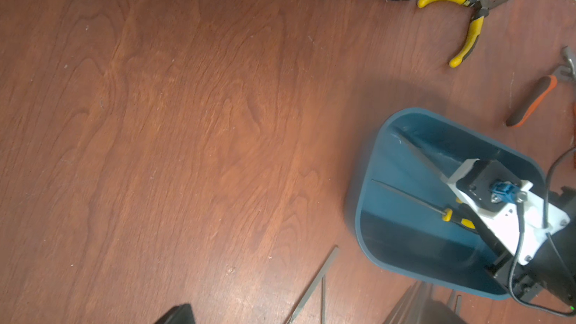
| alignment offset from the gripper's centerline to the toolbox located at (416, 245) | 5.7 inches to the right, 5.8 inches down |
